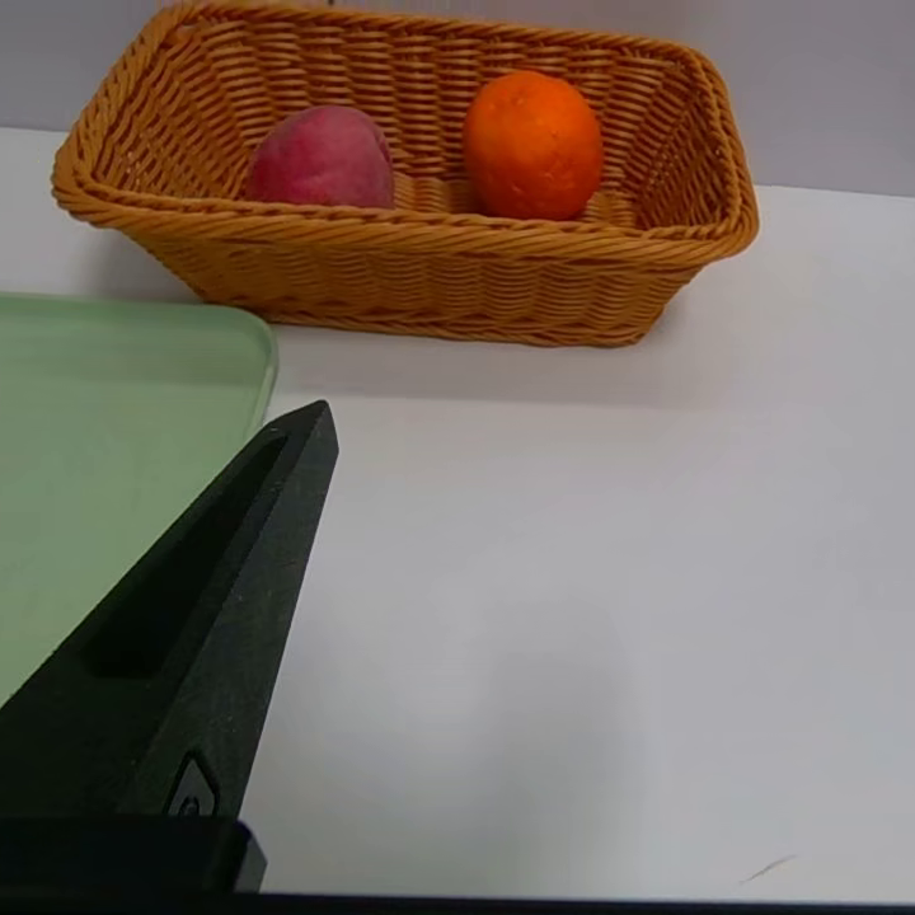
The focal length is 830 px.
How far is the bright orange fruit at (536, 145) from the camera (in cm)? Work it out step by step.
Real size ≈ 6.9 cm
Edges: (464, 145), (601, 145)
Apparent size = 601 − 464 = 137 px
Distance = focal length × real size / apparent size = 830 × 6.9 / 137 = 41.8 cm
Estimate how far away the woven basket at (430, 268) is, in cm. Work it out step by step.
Real size ≈ 29.2 cm
Edges: (64, 145), (754, 205)
Apparent size = √((754 − 64)² + (205 − 145)²) = 693 px
Distance = focal length × real size / apparent size = 830 × 29.2 / 693 = 35.0 cm
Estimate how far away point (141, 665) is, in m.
0.083
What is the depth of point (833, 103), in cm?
50.0
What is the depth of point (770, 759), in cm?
29.1
